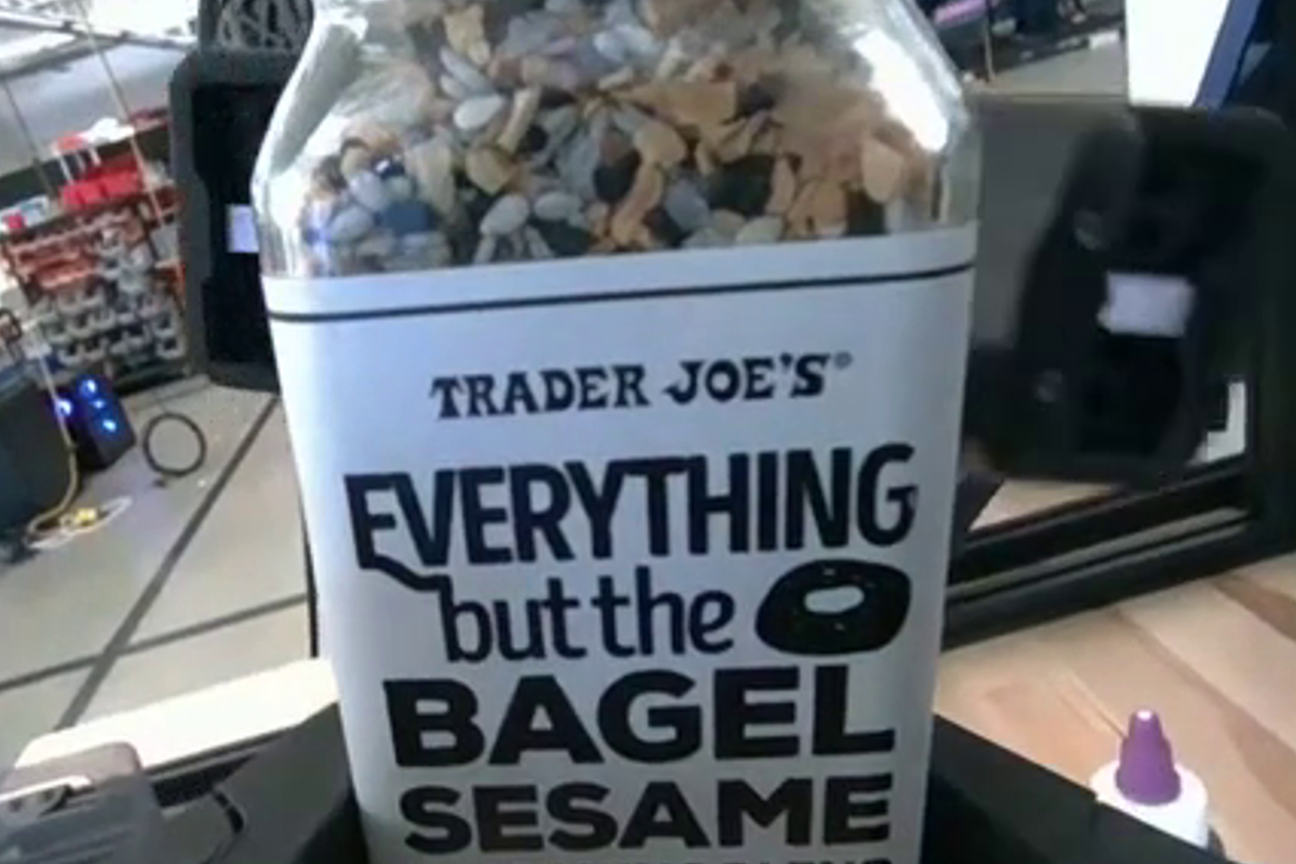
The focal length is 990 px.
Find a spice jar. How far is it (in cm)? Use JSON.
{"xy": [619, 187], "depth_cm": 5.8}
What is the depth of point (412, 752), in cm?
7.2
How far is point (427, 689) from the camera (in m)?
0.070
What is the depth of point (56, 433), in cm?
388.2
